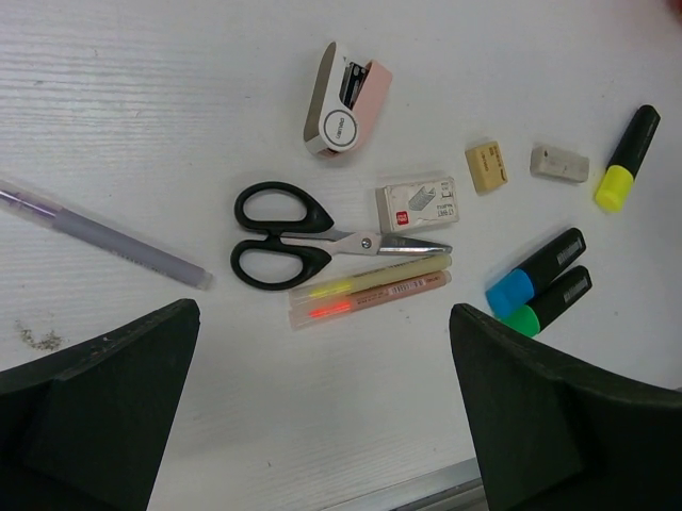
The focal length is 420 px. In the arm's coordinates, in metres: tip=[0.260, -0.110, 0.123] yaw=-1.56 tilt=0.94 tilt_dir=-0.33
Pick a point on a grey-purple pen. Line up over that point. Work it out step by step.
Grey-purple pen: at (44, 212)
Spot straight below the gripper: (253, 287)
Gap right in the picture ~ -0.105 m
Gap up in the picture ~ 0.039 m
Picture right, in the arm's axes = (cos(yaw), sin(yaw)) = (cos(-1.56), sin(-1.56)) = (0.011, -1.000)
Picture up, in the arm's axes = (-sin(yaw), cos(yaw)) = (1.000, 0.011)
Move = gap right * picture right + gap up * picture up = -0.105 * (0.011, -1.000) + 0.039 * (1.000, 0.011) = (0.038, 0.105) m
New position = tip + move = (0.260, -0.110) + (0.038, 0.105) = (0.298, -0.005) m
Distance to move = sqrt(0.038**2 + 0.105**2) = 0.112 m
Lined up before the move (within 0.02 m)? 0.112 >= 0.02, so no
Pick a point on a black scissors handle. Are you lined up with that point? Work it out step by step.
Black scissors handle: at (315, 223)
Spot straight below the gripper: (253, 287)
Gap right in the picture ~ 0.037 m
Gap up in the picture ~ 0.039 m
Picture right, in the arm's axes = (cos(yaw), sin(yaw)) = (cos(-1.56), sin(-1.56)) = (0.011, -1.000)
Picture up, in the arm's axes = (-sin(yaw), cos(yaw)) = (1.000, 0.011)
Move = gap right * picture right + gap up * picture up = 0.037 * (0.011, -1.000) + 0.039 * (1.000, 0.011) = (0.039, -0.037) m
New position = tip + move = (0.260, -0.110) + (0.039, -0.037) = (0.299, -0.147) m
Distance to move = sqrt(0.039**2 + (-0.037)**2) = 0.054 m
Lined up (within 0.02 m)? 0.054 >= 0.02, so no
